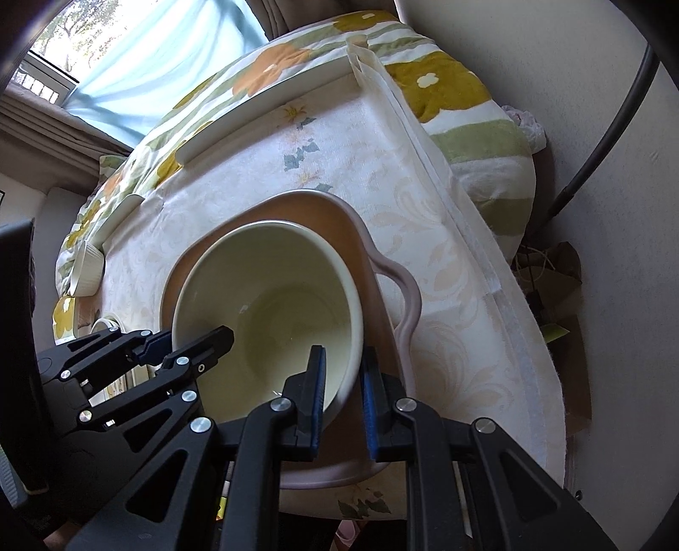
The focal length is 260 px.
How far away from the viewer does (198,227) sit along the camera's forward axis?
0.241 metres

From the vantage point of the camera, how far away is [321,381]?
89 mm

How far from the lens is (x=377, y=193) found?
0.179 meters

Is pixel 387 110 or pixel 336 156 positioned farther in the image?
pixel 336 156

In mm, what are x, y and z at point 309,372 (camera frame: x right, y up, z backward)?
(-12, -31, -93)

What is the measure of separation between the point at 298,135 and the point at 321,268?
0.175 m

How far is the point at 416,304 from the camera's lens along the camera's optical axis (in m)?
0.092

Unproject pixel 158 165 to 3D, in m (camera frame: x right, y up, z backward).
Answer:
(-0.641, 0.429, -0.671)

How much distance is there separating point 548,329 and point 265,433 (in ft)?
2.487

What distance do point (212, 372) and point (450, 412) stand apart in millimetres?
143

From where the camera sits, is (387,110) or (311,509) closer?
(311,509)

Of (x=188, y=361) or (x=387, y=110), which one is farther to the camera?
(x=387, y=110)

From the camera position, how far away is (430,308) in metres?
0.150

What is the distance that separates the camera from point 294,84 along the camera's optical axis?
0.682ft

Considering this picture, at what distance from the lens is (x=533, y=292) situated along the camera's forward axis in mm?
525

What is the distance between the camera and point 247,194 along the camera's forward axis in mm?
225

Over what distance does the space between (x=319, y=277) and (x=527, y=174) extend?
16.30 inches

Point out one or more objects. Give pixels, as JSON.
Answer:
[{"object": "pink dish", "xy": [382, 262]}]
